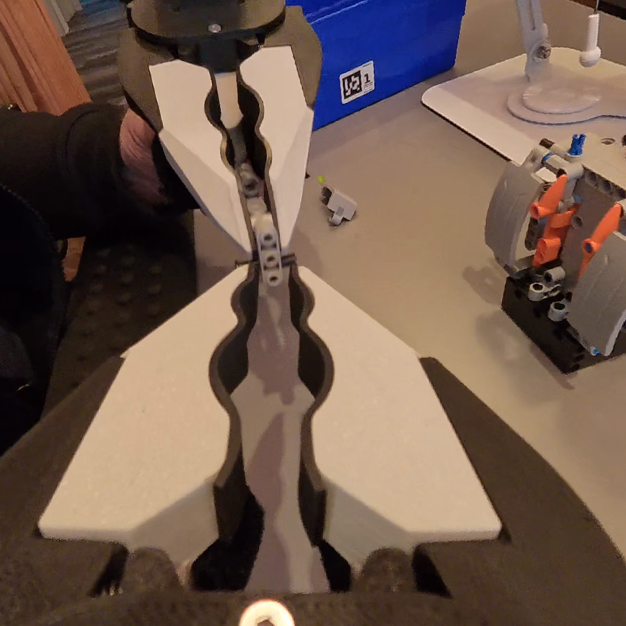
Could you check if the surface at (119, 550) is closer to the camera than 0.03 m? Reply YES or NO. NO
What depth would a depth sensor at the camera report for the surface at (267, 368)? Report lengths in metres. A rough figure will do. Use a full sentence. The camera sees the surface at (267, 368) at a depth of 0.29 m.
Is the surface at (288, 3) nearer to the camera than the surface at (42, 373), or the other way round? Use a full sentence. Depth-wise, of the surface at (42, 373) and the surface at (288, 3), the nearer is the surface at (42, 373).
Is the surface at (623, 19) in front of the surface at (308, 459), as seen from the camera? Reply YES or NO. NO
